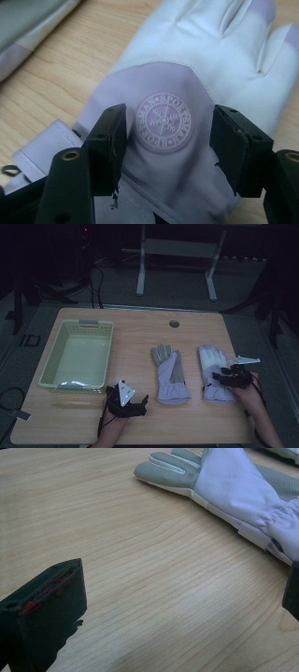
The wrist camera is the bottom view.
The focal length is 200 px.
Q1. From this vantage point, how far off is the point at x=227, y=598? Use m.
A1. 0.134 m

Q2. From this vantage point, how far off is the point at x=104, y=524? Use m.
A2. 0.201 m

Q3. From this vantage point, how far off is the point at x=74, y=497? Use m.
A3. 0.242 m

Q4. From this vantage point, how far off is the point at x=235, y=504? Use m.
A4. 0.166 m

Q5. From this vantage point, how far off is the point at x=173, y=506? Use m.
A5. 0.216 m

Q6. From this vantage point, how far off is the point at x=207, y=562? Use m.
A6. 0.158 m

